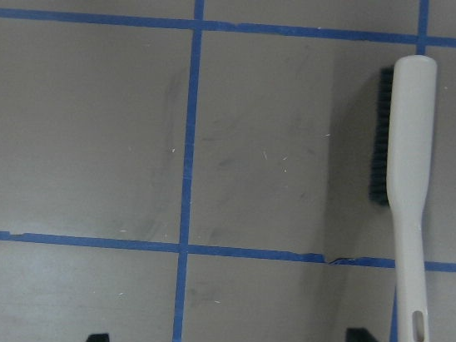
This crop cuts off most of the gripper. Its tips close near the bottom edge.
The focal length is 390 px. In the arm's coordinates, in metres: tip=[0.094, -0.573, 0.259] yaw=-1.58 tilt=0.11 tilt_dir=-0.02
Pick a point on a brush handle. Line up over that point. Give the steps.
Brush handle: pixel (415, 71)
Spot straight below the gripper: (210, 256)
Error right in the picture: about 0.192 m
Error up in the picture: about 0.175 m
Picture right, in the arm's axes = (cos(yaw), sin(yaw)) = (cos(-1.58), sin(-1.58)) = (-0.009, -1.000)
Picture up, in the arm's axes = (-sin(yaw), cos(yaw)) = (1.000, -0.009)
Move = error right * picture right + error up * picture up = 0.192 * (-0.009, -1.000) + 0.175 * (1.000, -0.009) = (0.173, -0.194) m
Goal = tip + move = (0.094, -0.573) + (0.173, -0.194) = (0.267, -0.767) m
Distance to move = sqrt(0.173^2 + (-0.194)^2) = 0.260 m
Lined up to begin with (within 0.02 m)? 0.260 >= 0.02, so no
